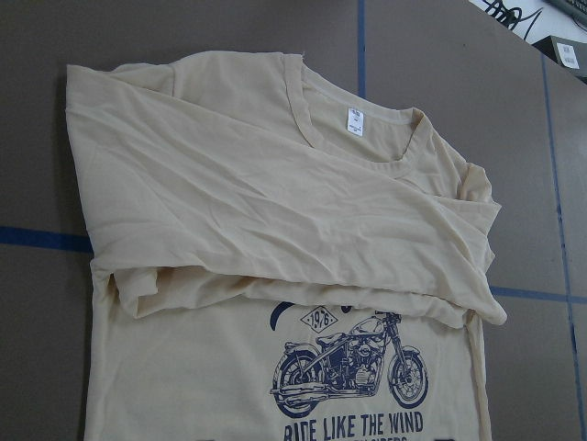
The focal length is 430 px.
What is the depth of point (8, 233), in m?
0.246
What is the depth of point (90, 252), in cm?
27.1
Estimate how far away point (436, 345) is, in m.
0.431
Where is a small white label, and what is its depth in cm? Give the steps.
Location: (565, 50)
Edges: (564, 44), (571, 67)
Size in the image = sqrt((571 - 564)^2 + (67 - 44)^2) = 24 px
True size ≈ 4.8 cm
Depth = focal length * true size / size in the image = 430 * 4.8 / 24 = 86.0 cm
